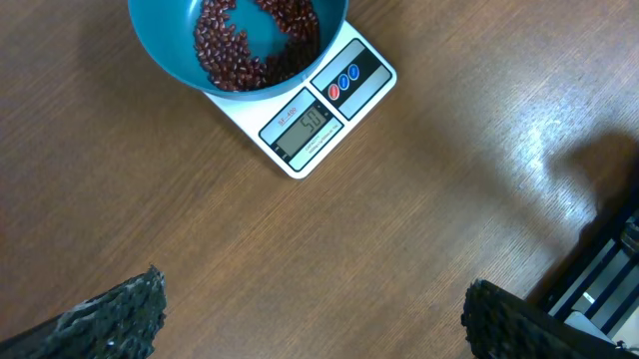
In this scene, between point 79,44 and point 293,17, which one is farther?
point 79,44

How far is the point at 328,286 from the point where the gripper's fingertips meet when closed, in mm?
238

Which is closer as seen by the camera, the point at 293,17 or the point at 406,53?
the point at 293,17

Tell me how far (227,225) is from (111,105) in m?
0.178

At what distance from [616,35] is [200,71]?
1.471 feet

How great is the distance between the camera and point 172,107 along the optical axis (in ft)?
1.111

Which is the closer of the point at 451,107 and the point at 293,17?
the point at 293,17

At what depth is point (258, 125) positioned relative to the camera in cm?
31.6

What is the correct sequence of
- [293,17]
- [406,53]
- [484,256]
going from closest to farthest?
[293,17], [484,256], [406,53]

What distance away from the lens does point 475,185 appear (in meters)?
0.337

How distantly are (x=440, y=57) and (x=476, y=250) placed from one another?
0.209 metres

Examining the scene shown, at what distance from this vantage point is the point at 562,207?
33.6 centimetres

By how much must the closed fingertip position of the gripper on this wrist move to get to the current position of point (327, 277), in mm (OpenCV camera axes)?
(9, 63, 228)

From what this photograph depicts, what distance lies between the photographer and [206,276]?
0.321 meters

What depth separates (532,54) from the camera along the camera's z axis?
0.354 m

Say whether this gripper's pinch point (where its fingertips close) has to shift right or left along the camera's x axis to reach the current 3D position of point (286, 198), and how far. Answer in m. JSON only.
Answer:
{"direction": "left", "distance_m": 0.034}

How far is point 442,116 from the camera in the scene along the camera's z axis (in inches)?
13.53

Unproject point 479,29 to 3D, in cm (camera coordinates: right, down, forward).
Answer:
(17.6, -16.7, 35.5)

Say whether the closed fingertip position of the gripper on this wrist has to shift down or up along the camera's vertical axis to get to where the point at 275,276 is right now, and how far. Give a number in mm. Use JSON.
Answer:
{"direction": "down", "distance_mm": 62}

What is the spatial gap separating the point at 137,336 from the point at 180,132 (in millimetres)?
287

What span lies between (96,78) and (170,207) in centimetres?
16.2

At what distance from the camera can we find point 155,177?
0.330 meters

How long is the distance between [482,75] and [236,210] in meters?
0.300

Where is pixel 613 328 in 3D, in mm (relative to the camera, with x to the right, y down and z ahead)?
(281, 142, 308)

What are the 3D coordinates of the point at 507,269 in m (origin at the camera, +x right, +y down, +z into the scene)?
(0.191, 0.091, 0.328)

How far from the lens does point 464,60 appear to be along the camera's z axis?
0.351m

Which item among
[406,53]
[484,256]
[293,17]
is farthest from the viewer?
[406,53]
